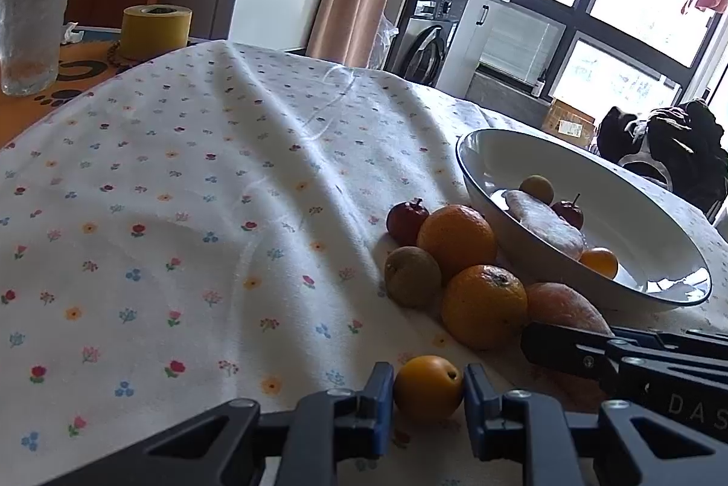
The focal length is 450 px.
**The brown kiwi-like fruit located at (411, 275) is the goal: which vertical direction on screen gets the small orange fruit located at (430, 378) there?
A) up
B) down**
A)

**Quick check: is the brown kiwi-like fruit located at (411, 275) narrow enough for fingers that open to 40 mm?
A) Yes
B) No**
A)

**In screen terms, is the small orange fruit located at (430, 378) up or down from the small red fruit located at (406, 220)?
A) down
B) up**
A)

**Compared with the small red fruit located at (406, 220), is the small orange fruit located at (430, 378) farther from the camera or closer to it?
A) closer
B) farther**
A)

